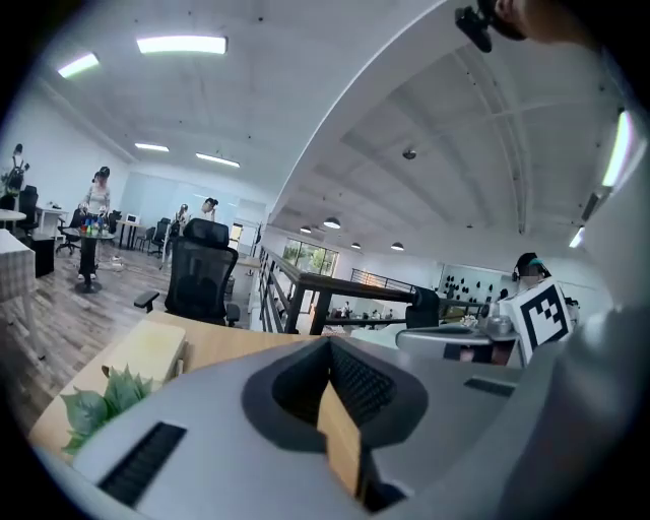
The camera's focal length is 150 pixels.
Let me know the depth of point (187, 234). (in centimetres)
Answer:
88.0 centimetres
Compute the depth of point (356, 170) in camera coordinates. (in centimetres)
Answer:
366.0 centimetres
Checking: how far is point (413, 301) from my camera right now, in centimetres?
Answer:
100.0 centimetres
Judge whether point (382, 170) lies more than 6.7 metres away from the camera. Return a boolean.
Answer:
False
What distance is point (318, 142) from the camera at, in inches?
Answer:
48.6 inches
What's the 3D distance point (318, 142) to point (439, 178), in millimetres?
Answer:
3396 millimetres
